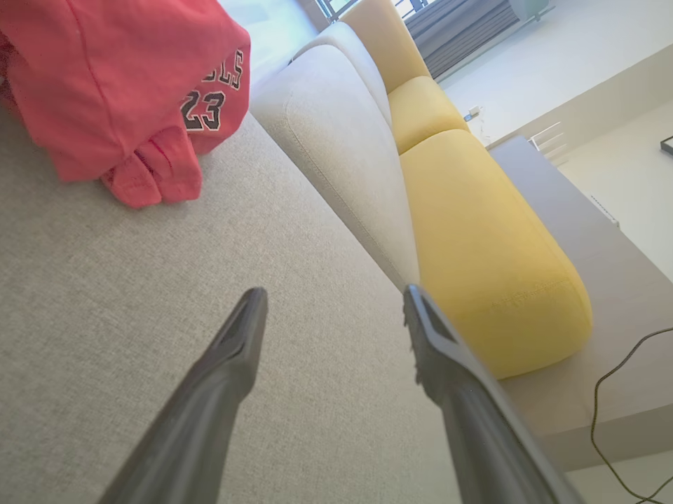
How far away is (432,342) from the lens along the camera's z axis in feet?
0.265

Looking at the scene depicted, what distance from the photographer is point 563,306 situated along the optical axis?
77.3cm

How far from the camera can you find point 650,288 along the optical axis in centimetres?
89.2

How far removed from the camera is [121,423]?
0.497ft

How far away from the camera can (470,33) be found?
128.41 inches

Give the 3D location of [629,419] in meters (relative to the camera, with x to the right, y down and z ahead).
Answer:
(0.668, 0.382, 0.740)

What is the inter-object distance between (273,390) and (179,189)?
0.148 metres

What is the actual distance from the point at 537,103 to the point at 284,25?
1.707 meters

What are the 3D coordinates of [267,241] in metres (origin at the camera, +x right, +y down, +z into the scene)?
(-0.060, -0.009, 0.301)

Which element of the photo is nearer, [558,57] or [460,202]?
[460,202]

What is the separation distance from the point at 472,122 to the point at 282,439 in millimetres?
2428

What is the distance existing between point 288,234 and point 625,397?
904 millimetres

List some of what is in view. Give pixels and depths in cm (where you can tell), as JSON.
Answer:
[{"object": "thin dark cable", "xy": [595, 409]}, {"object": "low grey ledge", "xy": [641, 315], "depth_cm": 85.7}]

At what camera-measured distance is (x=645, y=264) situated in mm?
948

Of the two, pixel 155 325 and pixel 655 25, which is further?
pixel 655 25

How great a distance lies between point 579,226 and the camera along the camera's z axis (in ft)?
3.908

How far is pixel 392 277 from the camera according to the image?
796 millimetres

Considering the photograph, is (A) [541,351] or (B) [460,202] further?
(B) [460,202]
